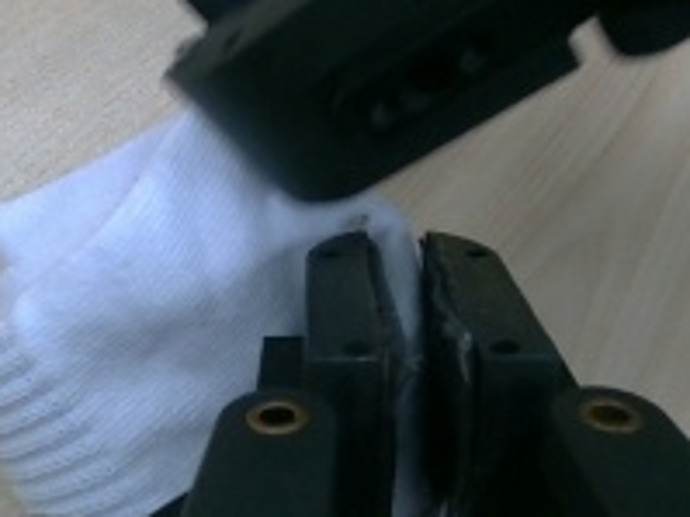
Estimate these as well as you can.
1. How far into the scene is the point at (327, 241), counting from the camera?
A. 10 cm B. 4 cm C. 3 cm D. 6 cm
A. 10 cm
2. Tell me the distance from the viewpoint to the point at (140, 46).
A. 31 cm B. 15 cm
B. 15 cm
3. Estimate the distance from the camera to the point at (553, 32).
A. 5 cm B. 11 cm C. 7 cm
C. 7 cm
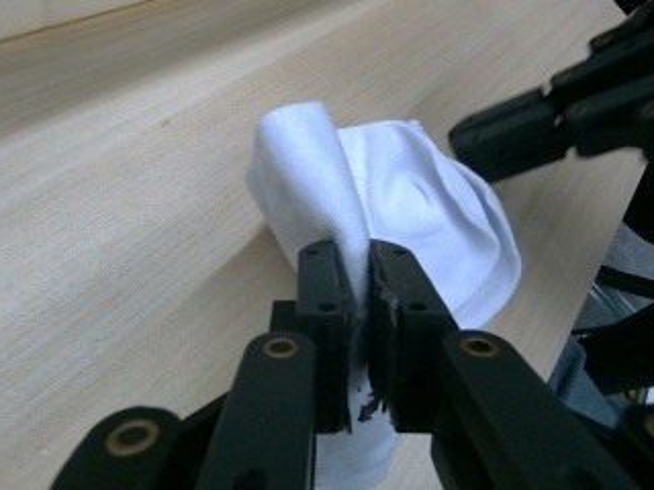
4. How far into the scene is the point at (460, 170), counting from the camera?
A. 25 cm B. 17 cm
B. 17 cm
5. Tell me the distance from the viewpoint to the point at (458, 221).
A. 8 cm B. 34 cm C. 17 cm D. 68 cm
C. 17 cm
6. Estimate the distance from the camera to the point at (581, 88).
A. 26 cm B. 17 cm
B. 17 cm
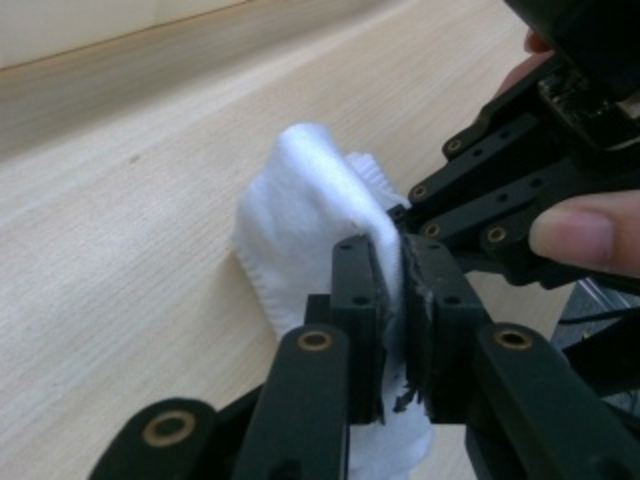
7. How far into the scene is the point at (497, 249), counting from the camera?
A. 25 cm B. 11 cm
B. 11 cm
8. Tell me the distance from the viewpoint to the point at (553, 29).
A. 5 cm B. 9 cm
B. 9 cm
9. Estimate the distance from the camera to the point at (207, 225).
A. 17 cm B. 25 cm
A. 17 cm
